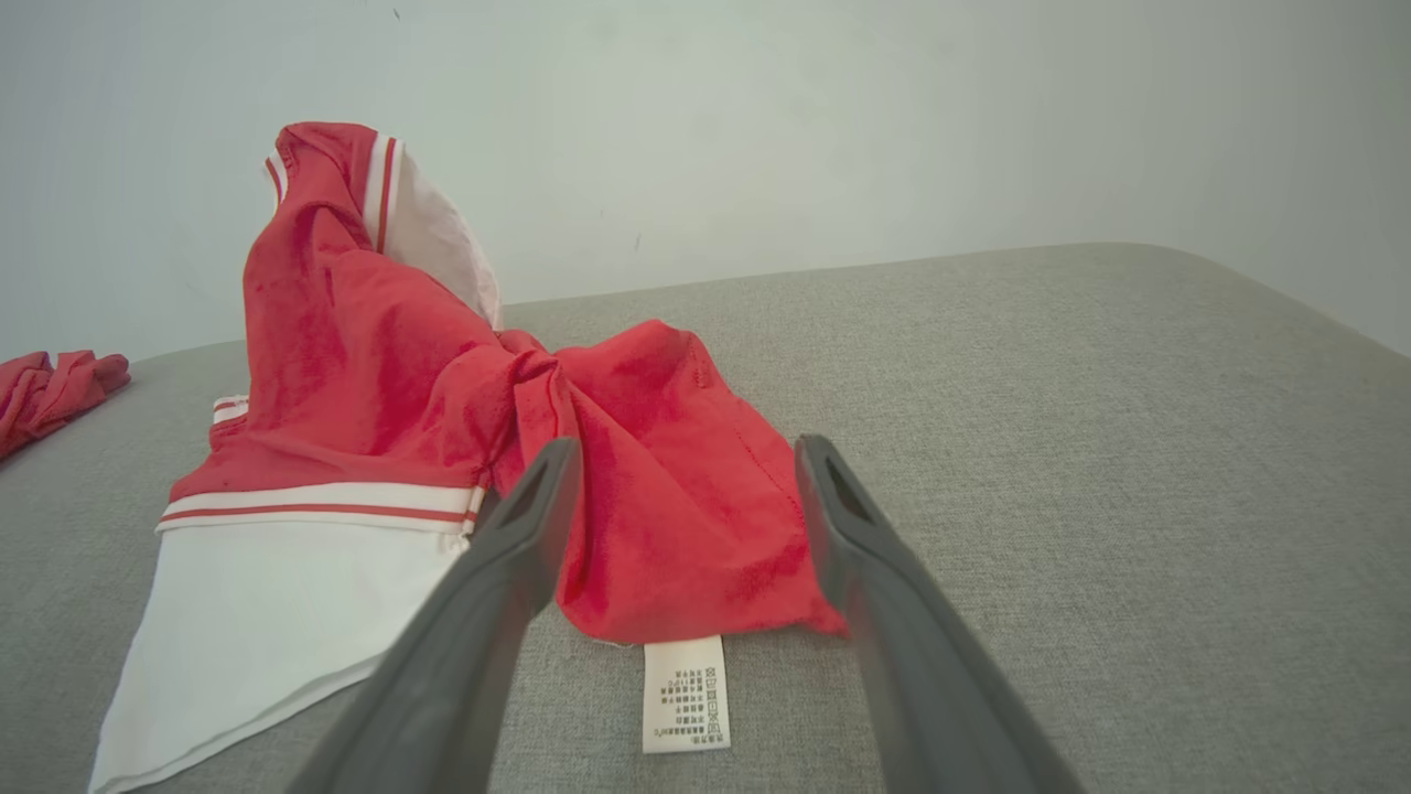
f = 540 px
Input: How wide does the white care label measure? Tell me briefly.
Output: 0.026 m
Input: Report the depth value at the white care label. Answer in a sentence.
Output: It's 0.169 m away.
